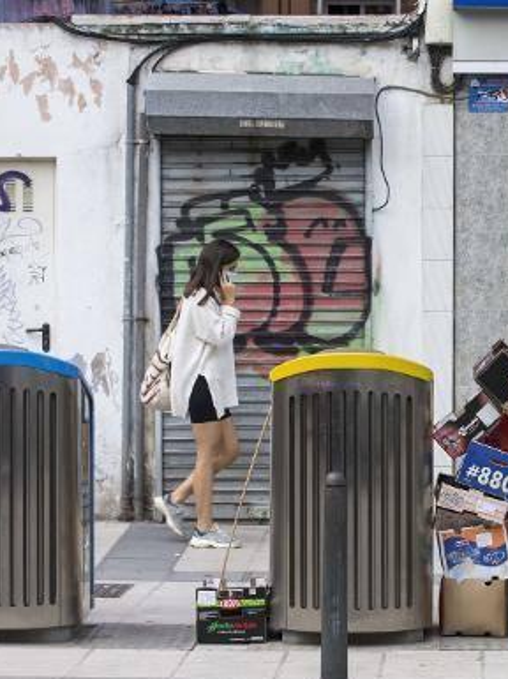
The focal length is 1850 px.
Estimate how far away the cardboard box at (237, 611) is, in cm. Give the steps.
Opposite edges: (194, 610), (270, 610)
Actual size ≈ 35.8 cm
Size in the image = 270 - 194 = 76 px
Distance = focal length · actual size / size in the image = 1850 · 35.8 / 76 = 871.4 cm
